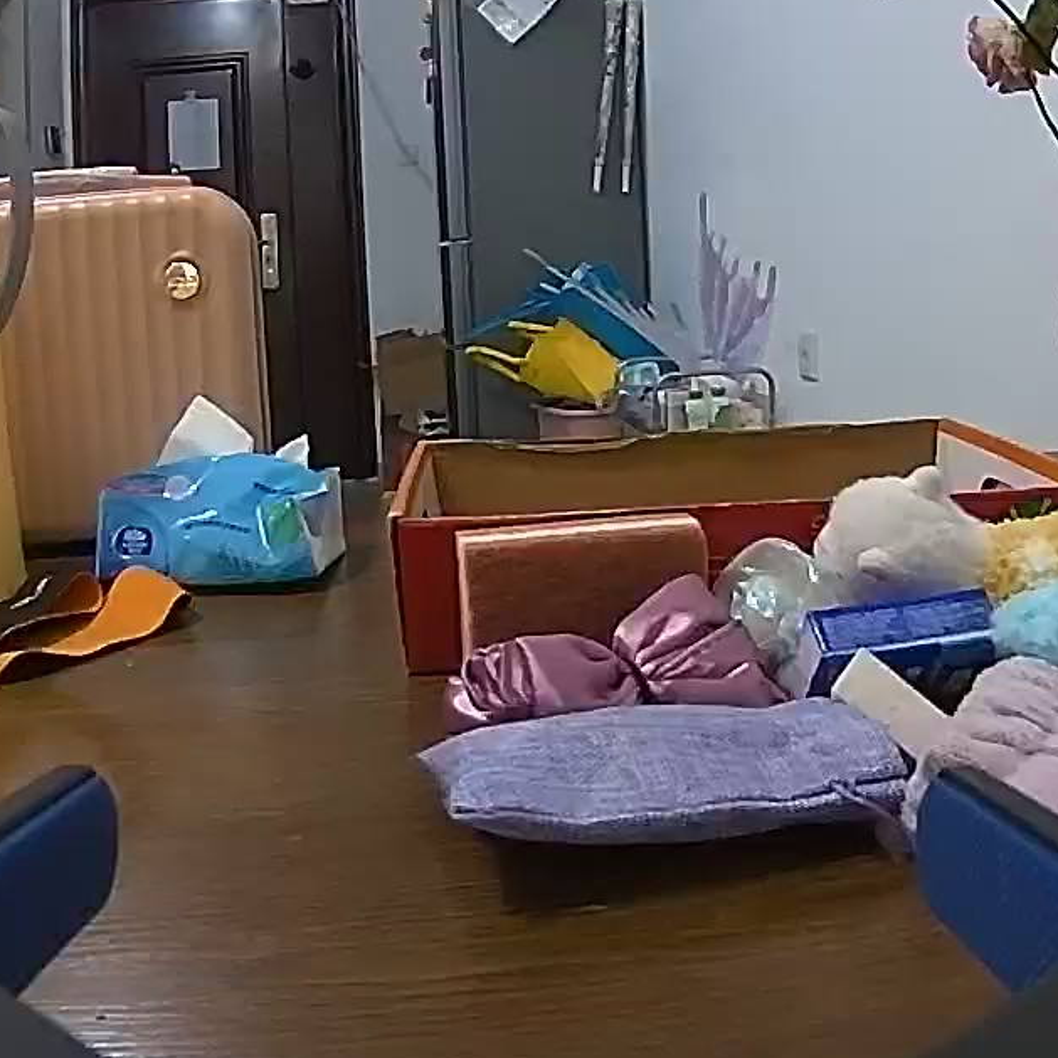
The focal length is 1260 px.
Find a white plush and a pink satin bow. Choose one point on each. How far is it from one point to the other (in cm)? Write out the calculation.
White plush: at (899, 515), depth: about 46.6 cm
Pink satin bow: at (619, 665), depth: about 44.5 cm
Difference across the image: about 12.1 cm
Depth difference = 46.6 - 44.5 = 2.1 cm
Distance = sqrt(difference across the image^2 + depth difference^2) = sqrt(12.1^2 + 2.1^2) = 12.3 cm
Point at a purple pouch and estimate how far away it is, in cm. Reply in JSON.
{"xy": [663, 772], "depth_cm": 35.8}
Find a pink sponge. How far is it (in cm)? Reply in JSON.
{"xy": [579, 571], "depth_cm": 49.7}
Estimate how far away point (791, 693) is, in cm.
45.6
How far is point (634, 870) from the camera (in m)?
0.36
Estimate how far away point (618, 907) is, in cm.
34.4
